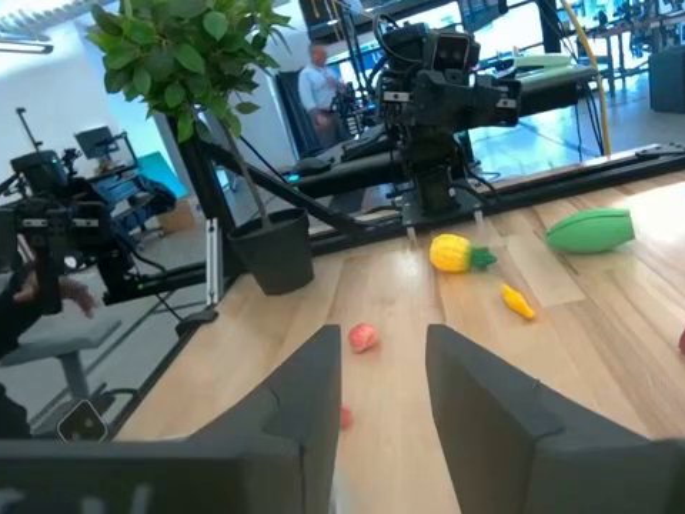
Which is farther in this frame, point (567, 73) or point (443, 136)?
point (567, 73)

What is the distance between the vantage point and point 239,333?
0.592 metres

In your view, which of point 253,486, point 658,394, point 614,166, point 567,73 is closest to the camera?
point 253,486

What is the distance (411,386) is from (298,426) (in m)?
0.350

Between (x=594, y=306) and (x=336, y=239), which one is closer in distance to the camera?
(x=594, y=306)

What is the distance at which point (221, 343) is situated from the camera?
58.0 cm

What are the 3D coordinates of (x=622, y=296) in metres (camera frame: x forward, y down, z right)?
(0.423, 0.036, 0.260)

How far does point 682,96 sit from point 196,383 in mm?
5288

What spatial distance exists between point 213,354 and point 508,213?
1.576 feet

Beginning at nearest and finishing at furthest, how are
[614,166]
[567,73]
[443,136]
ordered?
1. [443,136]
2. [614,166]
3. [567,73]

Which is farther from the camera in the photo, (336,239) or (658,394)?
(336,239)

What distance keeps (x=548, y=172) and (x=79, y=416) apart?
2.524ft

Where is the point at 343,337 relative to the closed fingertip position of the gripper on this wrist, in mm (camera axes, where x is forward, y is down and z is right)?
(394, 69, -10)

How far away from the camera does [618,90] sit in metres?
5.401

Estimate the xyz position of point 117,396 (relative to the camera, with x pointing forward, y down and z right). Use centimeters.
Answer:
(50.5, 15.3, -24.7)

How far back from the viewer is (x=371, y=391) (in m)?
0.401

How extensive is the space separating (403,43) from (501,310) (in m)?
0.360

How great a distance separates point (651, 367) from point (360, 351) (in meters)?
0.245

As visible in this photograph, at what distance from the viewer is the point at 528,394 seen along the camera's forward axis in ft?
0.228

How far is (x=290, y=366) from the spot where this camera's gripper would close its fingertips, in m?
0.035

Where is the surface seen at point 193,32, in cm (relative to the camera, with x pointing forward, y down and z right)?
(50.5, -24.6, -16.3)

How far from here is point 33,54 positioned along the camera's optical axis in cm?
390.4

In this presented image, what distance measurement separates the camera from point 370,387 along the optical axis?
40.8cm

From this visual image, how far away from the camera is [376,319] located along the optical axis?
20.56 inches

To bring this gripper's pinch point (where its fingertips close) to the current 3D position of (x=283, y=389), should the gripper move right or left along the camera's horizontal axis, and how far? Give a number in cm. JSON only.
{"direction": "left", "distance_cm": 2.0}

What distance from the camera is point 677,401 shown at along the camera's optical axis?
0.974 feet

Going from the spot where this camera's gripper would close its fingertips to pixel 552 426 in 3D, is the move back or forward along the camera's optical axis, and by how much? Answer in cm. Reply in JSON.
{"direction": "back", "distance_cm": 4.9}
